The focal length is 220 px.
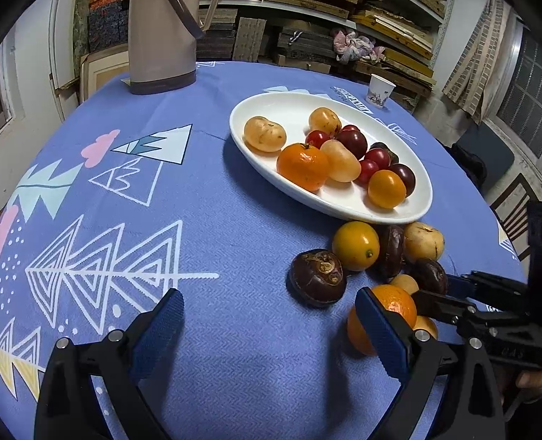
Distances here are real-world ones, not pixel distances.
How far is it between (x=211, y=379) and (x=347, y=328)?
95 mm

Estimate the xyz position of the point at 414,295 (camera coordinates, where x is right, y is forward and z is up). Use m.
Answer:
(0.104, 0.125, -0.053)

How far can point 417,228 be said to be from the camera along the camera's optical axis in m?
0.16

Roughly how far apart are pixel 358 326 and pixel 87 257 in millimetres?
204

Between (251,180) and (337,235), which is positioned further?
(251,180)

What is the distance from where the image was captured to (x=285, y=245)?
0.17m

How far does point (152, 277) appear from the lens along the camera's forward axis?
132 mm

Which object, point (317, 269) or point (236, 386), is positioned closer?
point (236, 386)

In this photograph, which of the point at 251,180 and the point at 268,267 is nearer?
the point at 268,267

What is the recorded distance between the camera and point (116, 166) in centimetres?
19.6

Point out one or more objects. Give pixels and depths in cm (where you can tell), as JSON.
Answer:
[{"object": "round tabletop", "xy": [205, 207], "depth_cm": 17.9}, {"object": "tall beige thermos", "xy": [161, 40]}, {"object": "paper cup", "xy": [380, 92], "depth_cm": 45.1}]

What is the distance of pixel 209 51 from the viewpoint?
3.316ft

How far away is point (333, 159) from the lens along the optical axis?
0.629 ft

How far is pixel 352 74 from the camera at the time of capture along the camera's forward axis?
1.14 meters

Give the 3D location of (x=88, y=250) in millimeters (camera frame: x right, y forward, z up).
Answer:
(-149, 131, -23)

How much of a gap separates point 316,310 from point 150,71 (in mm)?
480

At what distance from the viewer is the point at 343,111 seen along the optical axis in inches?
12.29

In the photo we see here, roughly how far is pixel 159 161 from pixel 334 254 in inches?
7.73
